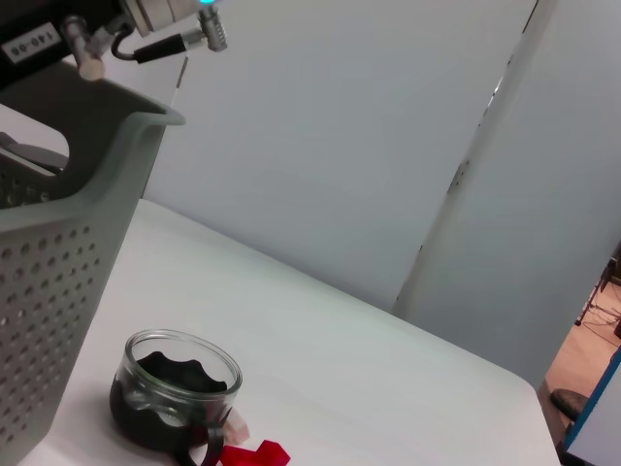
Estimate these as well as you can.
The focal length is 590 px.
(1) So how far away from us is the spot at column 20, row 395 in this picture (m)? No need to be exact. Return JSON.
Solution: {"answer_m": 0.26}
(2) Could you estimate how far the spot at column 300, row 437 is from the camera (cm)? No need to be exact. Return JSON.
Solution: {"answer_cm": 43}
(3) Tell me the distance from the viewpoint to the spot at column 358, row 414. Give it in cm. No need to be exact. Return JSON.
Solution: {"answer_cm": 50}
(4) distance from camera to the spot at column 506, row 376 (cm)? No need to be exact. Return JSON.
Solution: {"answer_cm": 74}
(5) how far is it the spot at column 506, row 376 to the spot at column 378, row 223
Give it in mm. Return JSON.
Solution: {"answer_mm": 255}
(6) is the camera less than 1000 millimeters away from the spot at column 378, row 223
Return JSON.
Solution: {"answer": true}
